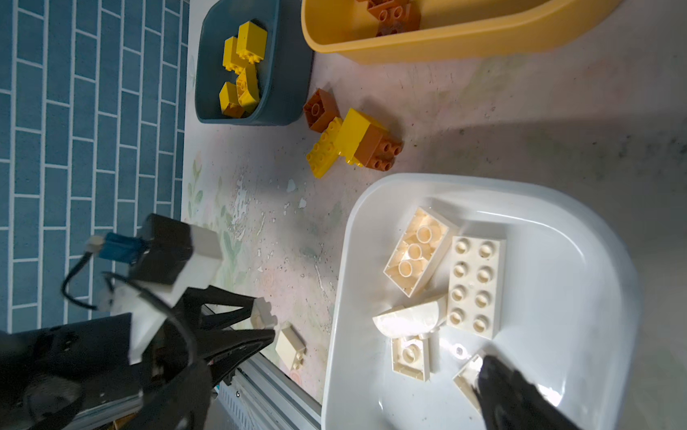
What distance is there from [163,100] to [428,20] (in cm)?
74.3

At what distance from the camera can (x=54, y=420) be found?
0.568 feet

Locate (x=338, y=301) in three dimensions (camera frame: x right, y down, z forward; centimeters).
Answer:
(-0.4, 6.7, 22.6)

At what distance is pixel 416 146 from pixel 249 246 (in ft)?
1.085

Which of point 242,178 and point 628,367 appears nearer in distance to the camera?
point 628,367

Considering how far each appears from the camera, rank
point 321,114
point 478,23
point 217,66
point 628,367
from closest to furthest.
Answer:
point 628,367, point 478,23, point 321,114, point 217,66

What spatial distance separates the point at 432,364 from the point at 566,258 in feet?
0.423

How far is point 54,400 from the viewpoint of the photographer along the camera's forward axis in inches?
6.91

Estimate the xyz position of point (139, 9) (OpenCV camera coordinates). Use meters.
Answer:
(-0.505, -0.473, 0.669)

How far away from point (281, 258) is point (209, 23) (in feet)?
1.227

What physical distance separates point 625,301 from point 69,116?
2.957ft

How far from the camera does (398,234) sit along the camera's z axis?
256 mm

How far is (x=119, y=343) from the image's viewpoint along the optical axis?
18.6 centimetres

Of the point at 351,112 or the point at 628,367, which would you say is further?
the point at 351,112

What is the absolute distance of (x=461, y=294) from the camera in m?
0.198

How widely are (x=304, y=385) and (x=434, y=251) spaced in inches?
10.36

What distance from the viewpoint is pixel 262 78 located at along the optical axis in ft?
1.430

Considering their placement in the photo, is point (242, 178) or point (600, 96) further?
point (242, 178)

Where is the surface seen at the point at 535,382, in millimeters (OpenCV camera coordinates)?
(129, 105, 185)

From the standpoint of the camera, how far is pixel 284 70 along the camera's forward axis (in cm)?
31.9

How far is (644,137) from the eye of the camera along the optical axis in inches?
6.16

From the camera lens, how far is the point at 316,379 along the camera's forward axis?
13.37 inches

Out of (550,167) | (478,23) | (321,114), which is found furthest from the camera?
(321,114)
